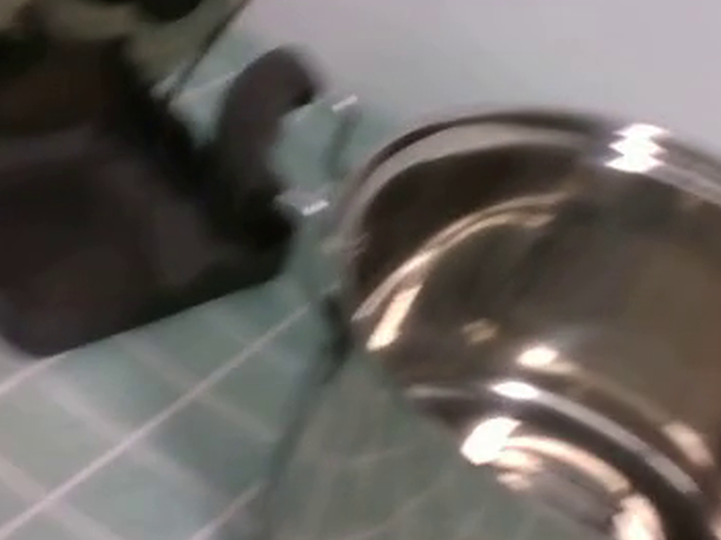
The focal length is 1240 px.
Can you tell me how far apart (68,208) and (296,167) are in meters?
0.133

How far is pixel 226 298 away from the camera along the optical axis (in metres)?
0.535

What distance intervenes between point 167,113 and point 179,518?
231mm

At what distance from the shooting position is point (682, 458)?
1.671 ft

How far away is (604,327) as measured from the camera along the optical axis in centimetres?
51.4

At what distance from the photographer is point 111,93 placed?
58.2 centimetres

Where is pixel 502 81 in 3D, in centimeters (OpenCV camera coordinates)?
(7.8, -10.4, 68.1)

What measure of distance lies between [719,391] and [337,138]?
0.745 feet

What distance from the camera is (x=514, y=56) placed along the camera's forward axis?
0.670 metres

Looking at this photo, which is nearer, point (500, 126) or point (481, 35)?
point (500, 126)

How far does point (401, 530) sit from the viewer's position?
34.9 centimetres

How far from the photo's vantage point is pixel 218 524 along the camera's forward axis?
44.2 cm

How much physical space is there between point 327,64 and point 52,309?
296 mm

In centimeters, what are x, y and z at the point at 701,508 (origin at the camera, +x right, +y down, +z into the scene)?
(13.9, 9.7, 50.0)

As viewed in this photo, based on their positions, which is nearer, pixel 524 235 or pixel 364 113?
pixel 524 235

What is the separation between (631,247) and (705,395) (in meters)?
0.070

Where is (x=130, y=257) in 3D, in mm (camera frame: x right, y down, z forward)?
(-96, -5, 528)

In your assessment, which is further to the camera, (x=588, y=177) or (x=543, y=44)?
(x=543, y=44)

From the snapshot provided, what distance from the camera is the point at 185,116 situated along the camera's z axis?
0.635 metres

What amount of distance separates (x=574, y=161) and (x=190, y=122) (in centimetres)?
21.2

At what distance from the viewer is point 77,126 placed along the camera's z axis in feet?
1.898
